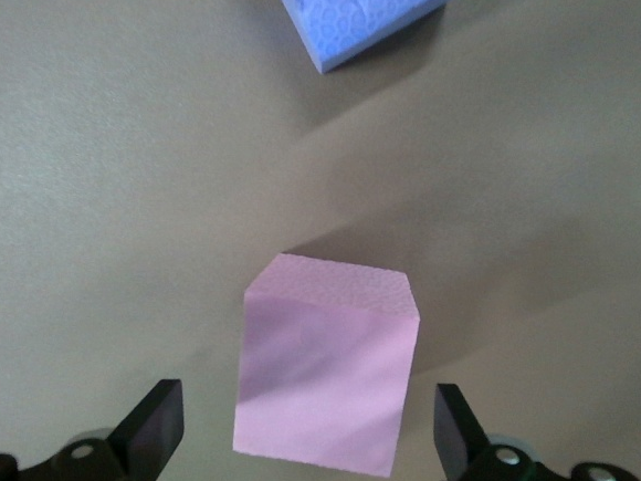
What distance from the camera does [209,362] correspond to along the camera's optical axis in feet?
0.722

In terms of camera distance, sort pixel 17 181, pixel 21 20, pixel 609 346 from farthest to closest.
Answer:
pixel 609 346, pixel 17 181, pixel 21 20

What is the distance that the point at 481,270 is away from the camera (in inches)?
7.94

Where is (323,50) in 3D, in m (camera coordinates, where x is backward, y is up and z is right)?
(-0.119, 0.053, 0.001)

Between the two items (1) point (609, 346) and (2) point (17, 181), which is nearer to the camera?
(2) point (17, 181)

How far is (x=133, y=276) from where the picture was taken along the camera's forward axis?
206 mm

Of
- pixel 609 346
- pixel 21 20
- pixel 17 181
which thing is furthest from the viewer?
pixel 609 346

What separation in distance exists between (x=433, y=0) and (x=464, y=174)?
0.268 ft

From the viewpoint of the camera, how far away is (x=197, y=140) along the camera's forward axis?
7.28 inches

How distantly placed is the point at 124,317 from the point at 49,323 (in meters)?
0.037

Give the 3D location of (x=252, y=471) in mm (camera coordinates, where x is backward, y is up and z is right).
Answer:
(-241, -130, -38)

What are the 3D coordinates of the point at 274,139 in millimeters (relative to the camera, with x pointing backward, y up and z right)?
(-184, 43, -19)

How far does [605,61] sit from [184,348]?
0.231 meters

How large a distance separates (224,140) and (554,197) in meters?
0.149

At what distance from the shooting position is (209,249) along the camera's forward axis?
201 mm

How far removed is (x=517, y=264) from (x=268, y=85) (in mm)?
140

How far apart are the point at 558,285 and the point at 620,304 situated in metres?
0.035

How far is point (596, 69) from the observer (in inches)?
6.81

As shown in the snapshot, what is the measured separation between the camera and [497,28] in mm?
169

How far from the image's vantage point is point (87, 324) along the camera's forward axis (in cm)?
21.4

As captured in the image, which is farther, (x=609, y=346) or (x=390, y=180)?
(x=609, y=346)

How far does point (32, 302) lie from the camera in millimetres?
211

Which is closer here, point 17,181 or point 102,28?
point 102,28
